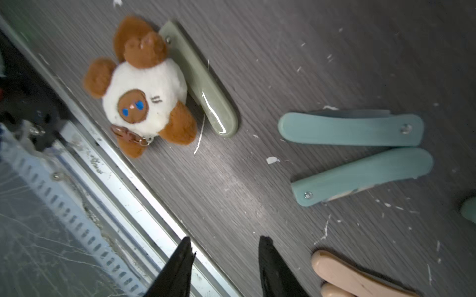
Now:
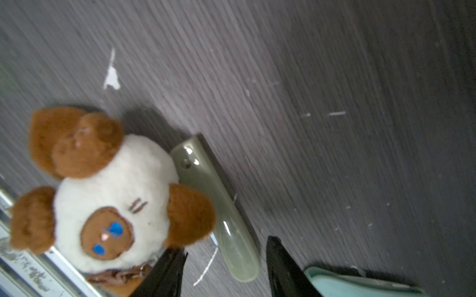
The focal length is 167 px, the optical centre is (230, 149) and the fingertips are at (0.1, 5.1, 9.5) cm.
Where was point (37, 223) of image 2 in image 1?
[101, 78]
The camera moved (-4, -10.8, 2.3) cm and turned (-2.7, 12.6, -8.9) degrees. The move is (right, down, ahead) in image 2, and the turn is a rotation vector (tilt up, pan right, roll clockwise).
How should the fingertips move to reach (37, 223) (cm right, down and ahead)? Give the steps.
Same point in image 1: (101, 78)
Lens distortion: small
With the camera's turn undone = (101, 78) rotated by (2.7, -12.6, 8.9) degrees = (42, 23)
Parallax in y = 23 - 223 = -200 px
Pixels from centre = 23 - 149 = -126 px
Depth = (focal length · move down - pixels from centre · move ahead) / parallax = (167 · (-10.8) - (-126) · 2.3) / (-200) = (-1803.6 - (-289.8)) / (-200) = -1513.8 / (-200) = 7.6 cm
Right of the camera ≈ -8.9 cm
Down from the camera ≈ 3.1 cm
Offset = (right, down, depth) - fingertips = (-8.9, 3.1, 7.6) - (0.1, 5.1, 9.5) = (-9.0, -2.0, -1.9) cm
Would closing now pinch that exact spot? no
